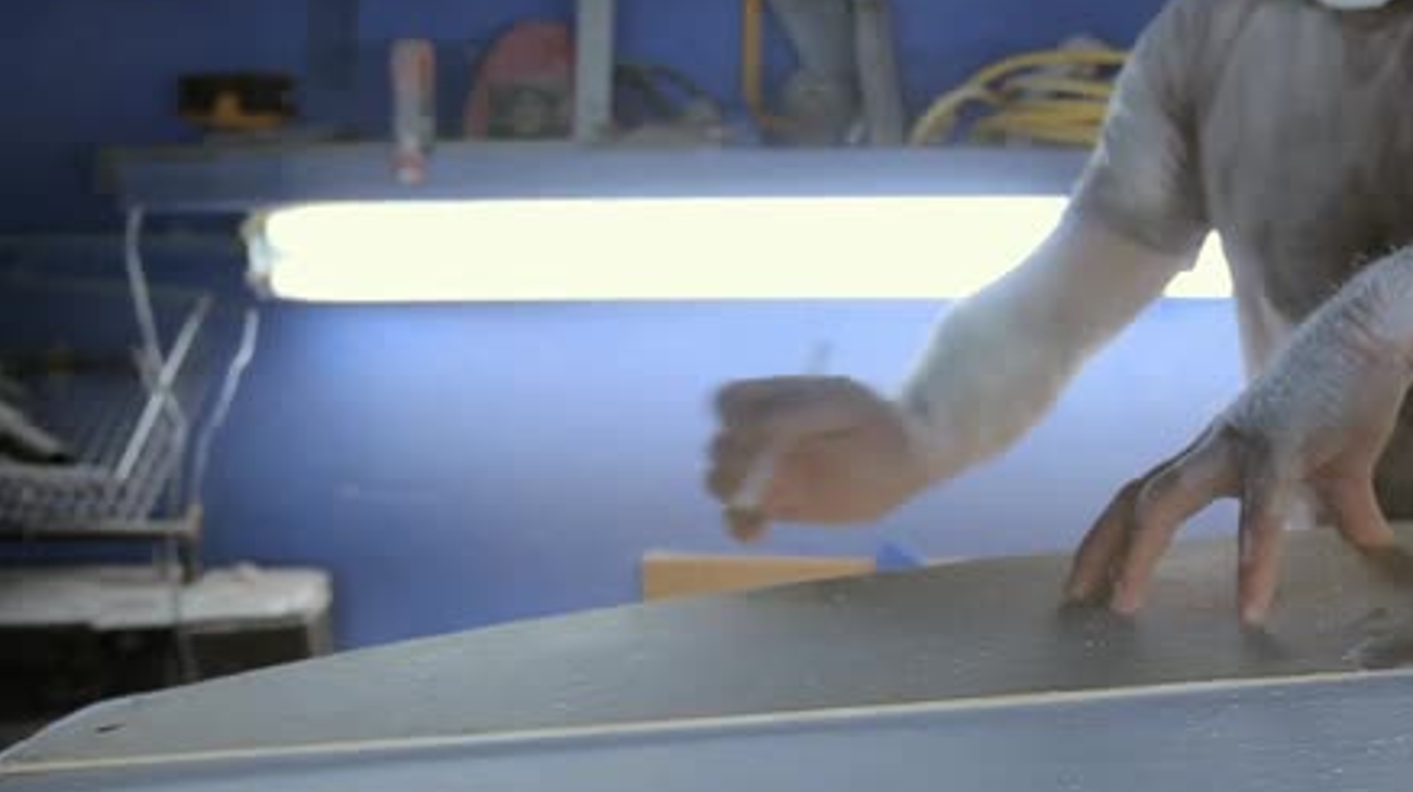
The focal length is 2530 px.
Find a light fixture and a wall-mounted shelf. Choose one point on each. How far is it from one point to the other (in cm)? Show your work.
Light fixture: pixel (664, 247), depth ≈ 283.6 cm
Wall-mounted shelf: pixel (567, 172), depth ≈ 272.0 cm
Difference across the image ≈ 11.7 cm
Depth difference = 283.6 - 272.0 = 11.6 cm
Total distance = sqrt(difference across the image^2 + depth difference^2) = sqrt(11.7^2 + 11.6^2) = 16.5 cm
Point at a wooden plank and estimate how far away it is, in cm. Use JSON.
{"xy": [735, 573], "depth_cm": 308.1}
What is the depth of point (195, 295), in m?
3.048
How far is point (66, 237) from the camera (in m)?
3.077
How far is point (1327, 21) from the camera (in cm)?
204.3
